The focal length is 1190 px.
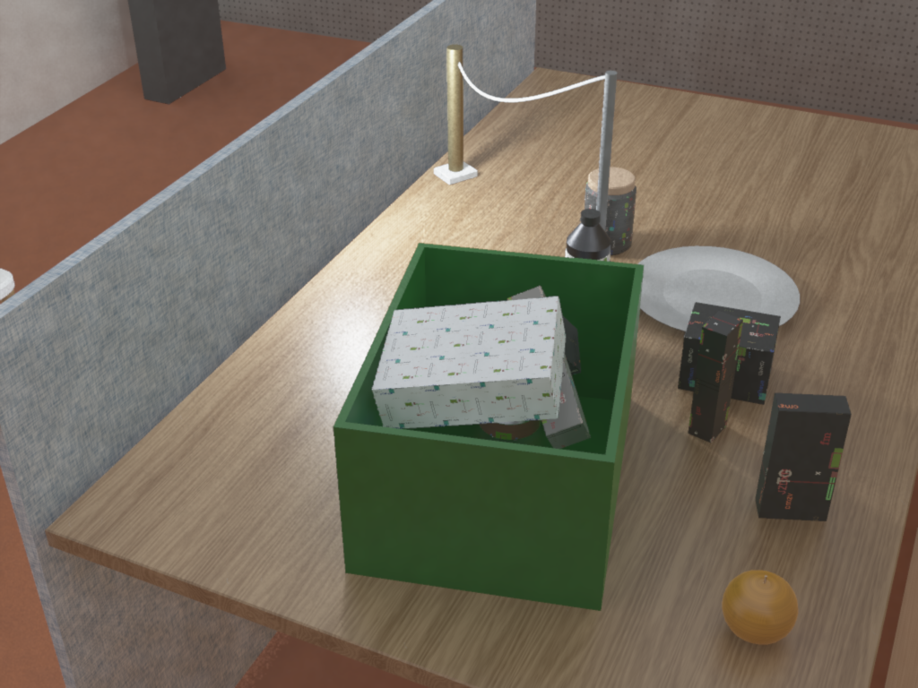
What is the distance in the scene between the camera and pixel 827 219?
6.853ft

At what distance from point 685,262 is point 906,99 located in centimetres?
234.0

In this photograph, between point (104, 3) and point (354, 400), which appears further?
point (104, 3)

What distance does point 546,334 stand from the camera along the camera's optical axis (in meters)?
1.353

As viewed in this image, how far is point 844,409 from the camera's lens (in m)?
1.370

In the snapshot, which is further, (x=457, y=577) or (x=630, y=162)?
(x=630, y=162)

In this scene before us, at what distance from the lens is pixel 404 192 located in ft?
7.153

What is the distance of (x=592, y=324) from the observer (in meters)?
1.595

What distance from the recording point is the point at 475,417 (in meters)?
1.342

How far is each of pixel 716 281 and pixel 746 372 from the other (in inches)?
12.33

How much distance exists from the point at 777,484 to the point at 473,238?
0.786 m

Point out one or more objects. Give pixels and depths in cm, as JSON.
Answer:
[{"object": "plate", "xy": [714, 284], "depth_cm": 190.6}]

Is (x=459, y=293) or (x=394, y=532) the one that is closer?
(x=394, y=532)

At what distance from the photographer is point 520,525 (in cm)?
129.4

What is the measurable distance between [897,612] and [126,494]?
4.713 ft

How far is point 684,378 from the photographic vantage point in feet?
5.480

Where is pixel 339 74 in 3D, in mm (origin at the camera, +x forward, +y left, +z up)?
(1888, 190, 428)

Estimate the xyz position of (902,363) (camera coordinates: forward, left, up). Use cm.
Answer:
(173.3, -64.6, -2.8)
